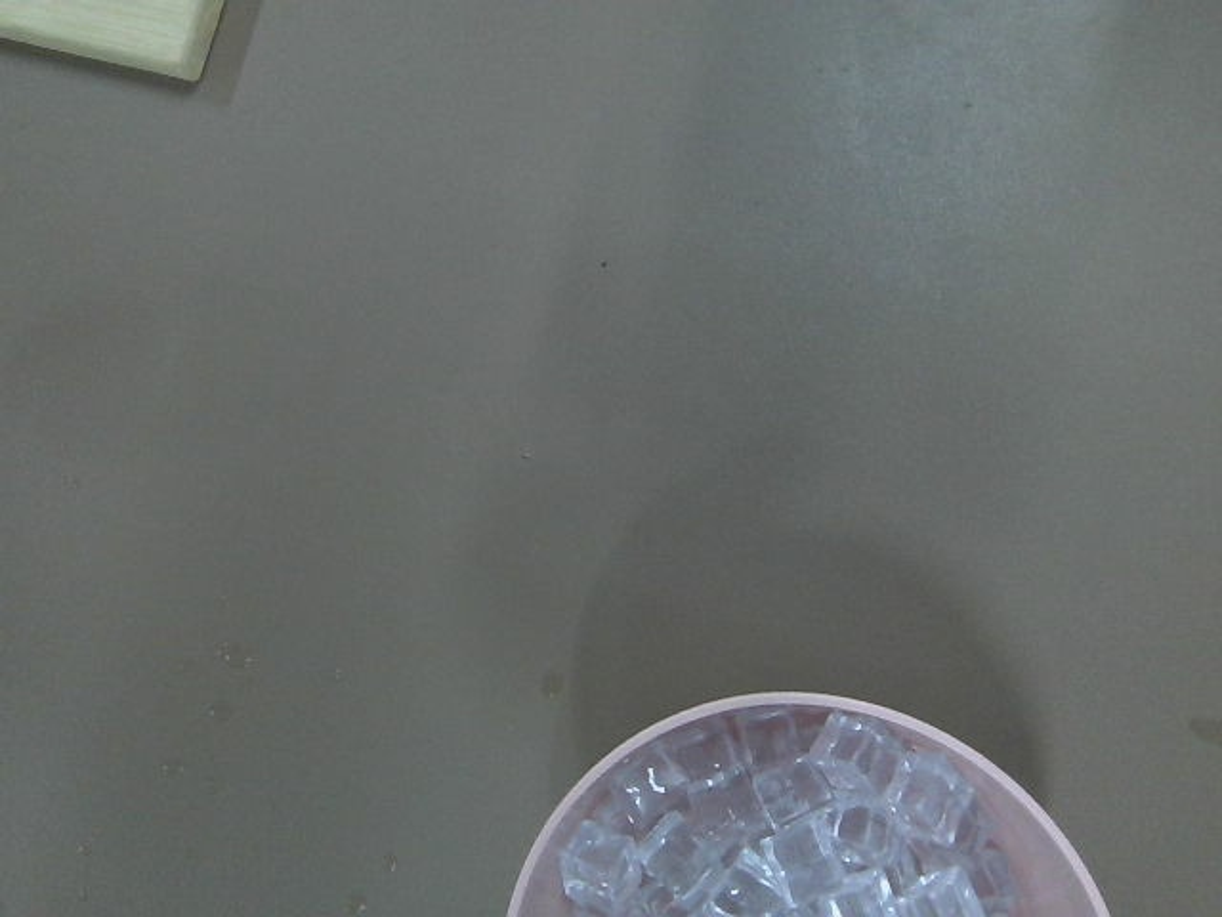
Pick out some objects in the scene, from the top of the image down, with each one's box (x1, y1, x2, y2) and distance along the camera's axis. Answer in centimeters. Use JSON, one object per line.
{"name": "pink bowl", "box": [508, 693, 1107, 917], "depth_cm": 29.1}
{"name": "clear ice cube", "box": [733, 707, 810, 768], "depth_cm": 33.2}
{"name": "clear ice cube", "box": [810, 711, 905, 795], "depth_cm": 32.1}
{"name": "clear ice cube", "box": [663, 720, 743, 783], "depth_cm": 33.6}
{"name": "clear ice cube", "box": [600, 749, 685, 837], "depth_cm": 33.1}
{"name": "clear ice cube", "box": [888, 751, 976, 846], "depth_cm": 31.4}
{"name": "clear ice cube", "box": [752, 758, 832, 829], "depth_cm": 32.5}
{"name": "clear ice cube", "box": [689, 772, 768, 850], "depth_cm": 32.7}
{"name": "clear ice cube", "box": [819, 800, 903, 867], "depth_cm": 32.0}
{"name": "clear ice cube", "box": [638, 812, 720, 902], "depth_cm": 32.8}
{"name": "clear ice cube", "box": [762, 816, 844, 904], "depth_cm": 31.9}
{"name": "clear ice cube", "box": [559, 821, 640, 915], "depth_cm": 32.9}
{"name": "clear ice cube", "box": [966, 848, 1016, 917], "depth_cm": 31.7}

